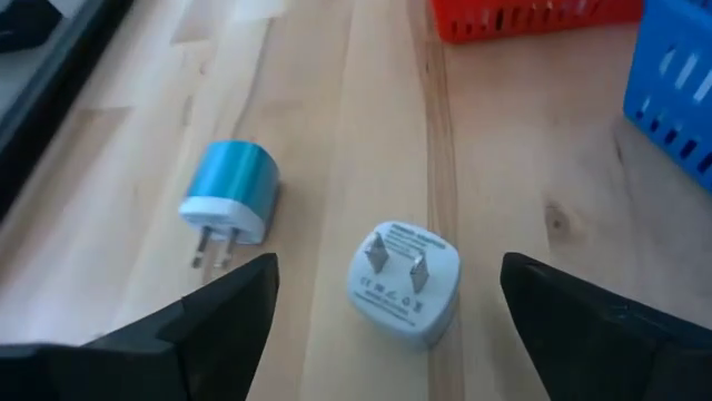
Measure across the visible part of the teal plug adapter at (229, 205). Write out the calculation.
True size ≈ 3.5 cm
Endpoints: (185, 196), (273, 215)
Size in the image = √((273 − 185)² + (215 − 196)²) = 90 px
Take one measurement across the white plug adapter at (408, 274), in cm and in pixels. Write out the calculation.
True size ≈ 3.0 cm
Endpoints: (382, 327), (430, 232)
Size in the image = √((430 − 382)² + (327 − 232)²) = 106 px
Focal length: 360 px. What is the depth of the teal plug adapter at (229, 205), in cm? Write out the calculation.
Depth = focal length × true size ÷ size in the image = 360 × 3.5 ÷ 90 = 14.0 cm
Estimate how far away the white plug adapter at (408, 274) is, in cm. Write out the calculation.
Depth = focal length × true size ÷ size in the image = 360 × 3.0 ÷ 106 = 10.2 cm
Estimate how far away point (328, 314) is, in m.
0.136
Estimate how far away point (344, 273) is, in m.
0.142
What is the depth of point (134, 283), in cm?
16.0
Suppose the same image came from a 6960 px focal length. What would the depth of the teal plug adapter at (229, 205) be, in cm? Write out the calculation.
Depth = focal length × true size ÷ size in the image = 6960 × 3.5 ÷ 90 = 270.7 cm
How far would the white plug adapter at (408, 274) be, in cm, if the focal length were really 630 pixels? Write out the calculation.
Depth = focal length × true size ÷ size in the image = 630 × 3.0 ÷ 106 = 17.8 cm
